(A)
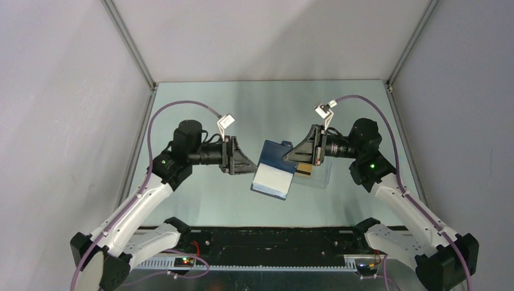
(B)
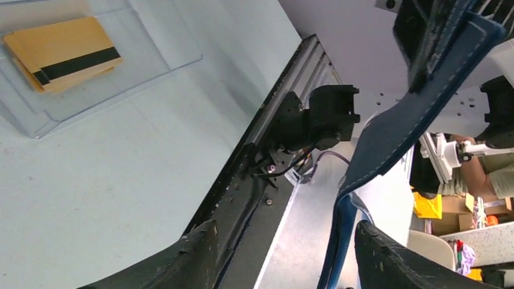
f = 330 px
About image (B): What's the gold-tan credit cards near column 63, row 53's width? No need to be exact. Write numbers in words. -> Six centimetres
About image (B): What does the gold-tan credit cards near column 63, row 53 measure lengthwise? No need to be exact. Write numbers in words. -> Ten centimetres
